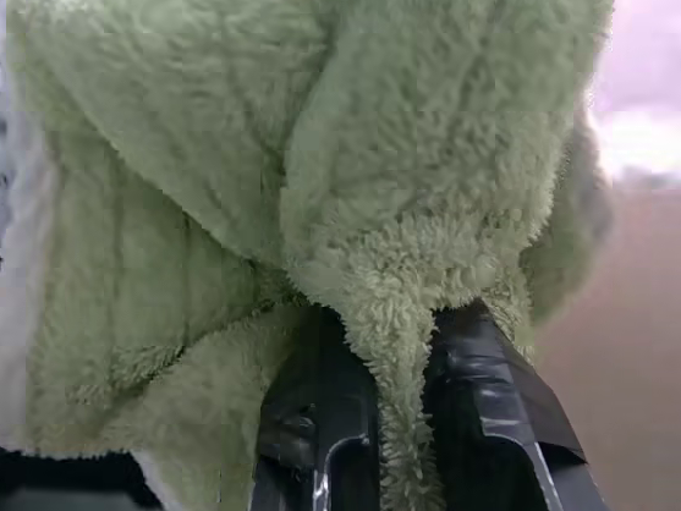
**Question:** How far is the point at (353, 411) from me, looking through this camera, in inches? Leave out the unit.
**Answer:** 2

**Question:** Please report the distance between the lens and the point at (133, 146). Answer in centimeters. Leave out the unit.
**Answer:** 7

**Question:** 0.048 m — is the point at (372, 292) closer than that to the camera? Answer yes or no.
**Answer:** No.

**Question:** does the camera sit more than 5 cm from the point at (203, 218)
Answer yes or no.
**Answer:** Yes.

